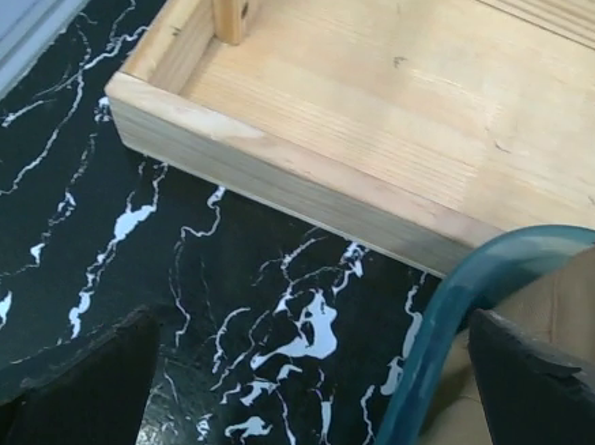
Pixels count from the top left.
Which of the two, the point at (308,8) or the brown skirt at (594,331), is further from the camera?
The point at (308,8).

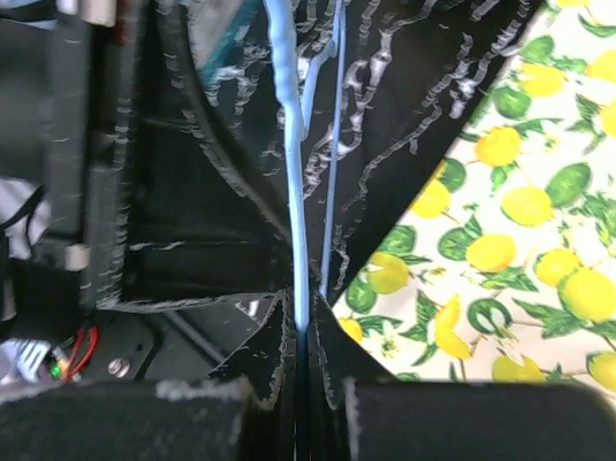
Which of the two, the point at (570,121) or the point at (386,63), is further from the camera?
The point at (386,63).

